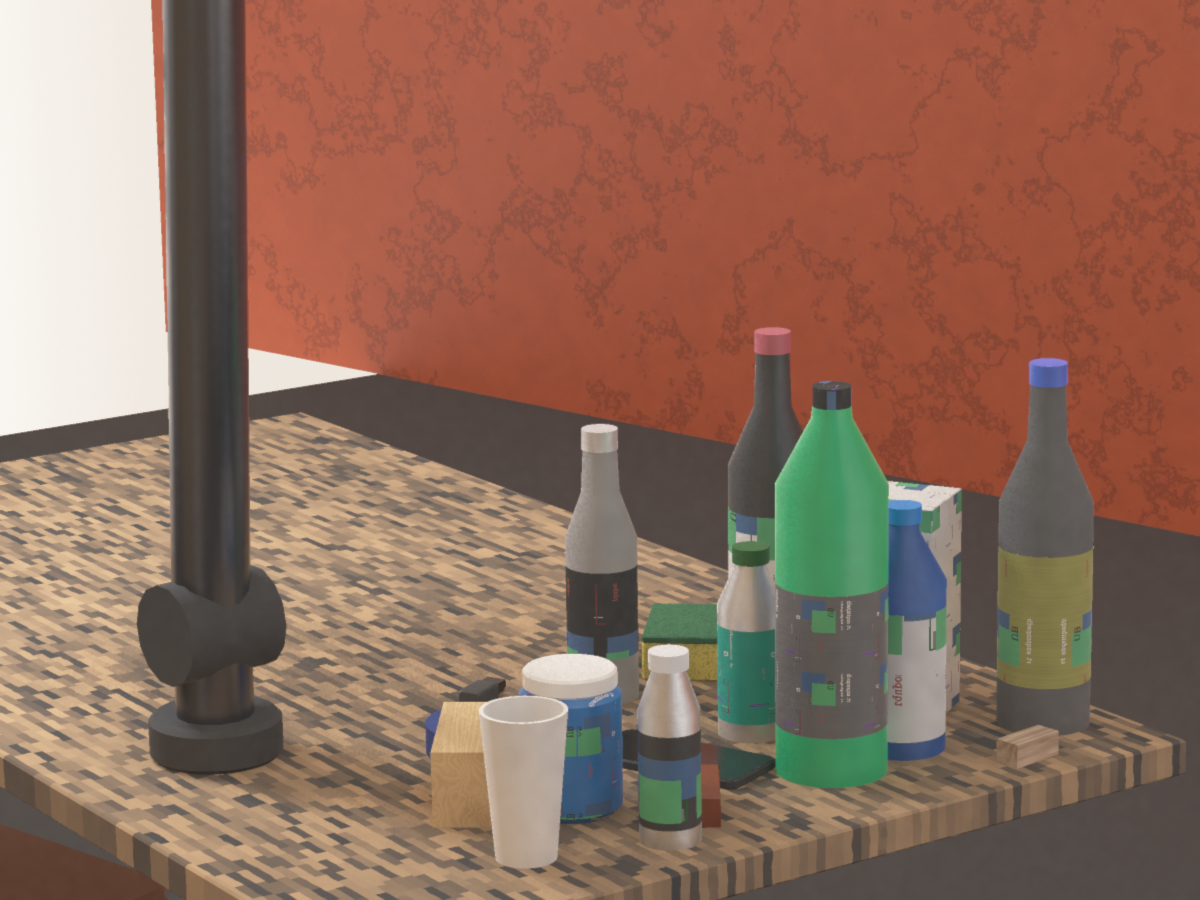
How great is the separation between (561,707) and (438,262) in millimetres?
5156

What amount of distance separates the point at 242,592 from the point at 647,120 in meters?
4.516

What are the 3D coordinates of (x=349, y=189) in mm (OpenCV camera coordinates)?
(-542, -564, 7946)

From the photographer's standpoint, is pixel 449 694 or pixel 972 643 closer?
pixel 449 694

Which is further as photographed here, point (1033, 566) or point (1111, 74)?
point (1111, 74)

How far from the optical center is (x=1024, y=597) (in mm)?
2941

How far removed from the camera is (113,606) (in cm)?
335.8

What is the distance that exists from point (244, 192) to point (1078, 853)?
256.3 cm

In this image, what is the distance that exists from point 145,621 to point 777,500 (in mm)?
515

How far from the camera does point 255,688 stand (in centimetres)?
311.6

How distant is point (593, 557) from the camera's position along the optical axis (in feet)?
9.922

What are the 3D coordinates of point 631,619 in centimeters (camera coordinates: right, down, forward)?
(2.6, 14.1, 305.0)

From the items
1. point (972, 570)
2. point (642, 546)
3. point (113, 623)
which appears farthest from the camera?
point (972, 570)

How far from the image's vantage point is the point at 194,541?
2.873 meters

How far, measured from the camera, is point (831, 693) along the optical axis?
283.2 centimetres

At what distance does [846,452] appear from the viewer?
2804 millimetres

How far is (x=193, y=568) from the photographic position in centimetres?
288.0
